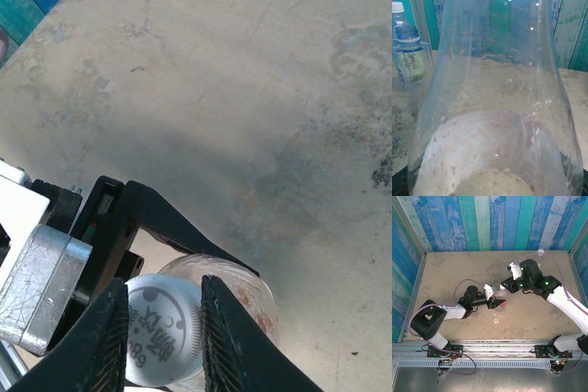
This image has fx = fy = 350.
[INFO] tool-frame up/down offset to the white bottle cap at pixel (162, 333): down: 1.1 centimetres
